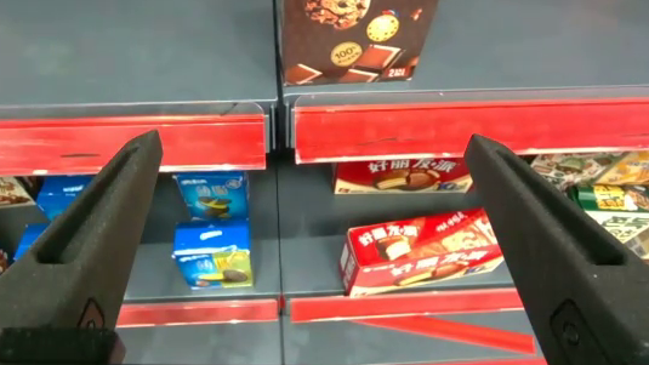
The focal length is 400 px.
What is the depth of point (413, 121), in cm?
26.3
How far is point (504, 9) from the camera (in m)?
0.316
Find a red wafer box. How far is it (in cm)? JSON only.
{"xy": [423, 250], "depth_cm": 50.3}
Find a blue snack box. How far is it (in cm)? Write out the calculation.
Pixel: (210, 254)
Endpoints: (172, 257), (249, 252)
Size in the image = √((249 − 172)² + (257 − 252)²) = 77 px
Actual size ≈ 9.5 cm
Distance = focal length × actual size ÷ size in the image = 400 × 9.5 ÷ 77 = 49.4 cm
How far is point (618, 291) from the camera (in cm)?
7.2
